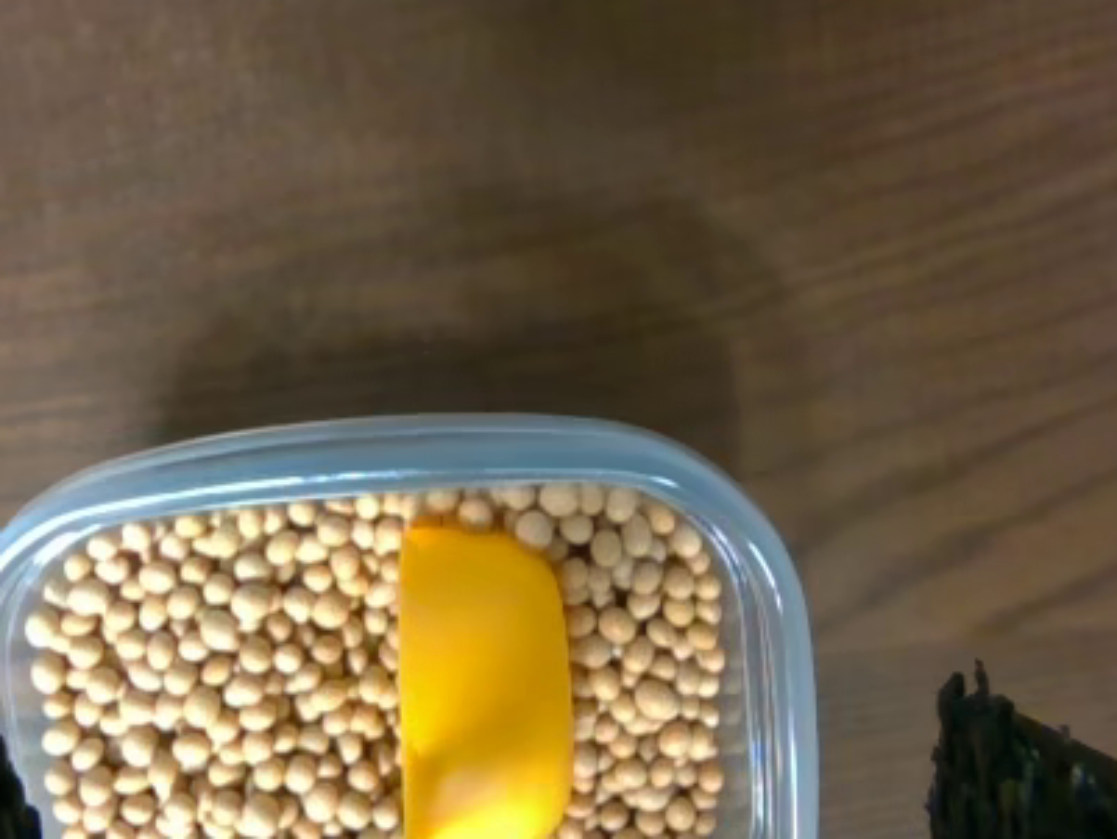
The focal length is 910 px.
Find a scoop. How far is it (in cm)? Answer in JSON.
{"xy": [483, 631], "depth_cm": 16.6}
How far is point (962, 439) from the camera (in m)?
0.228
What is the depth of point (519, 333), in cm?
22.6
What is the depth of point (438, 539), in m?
0.171
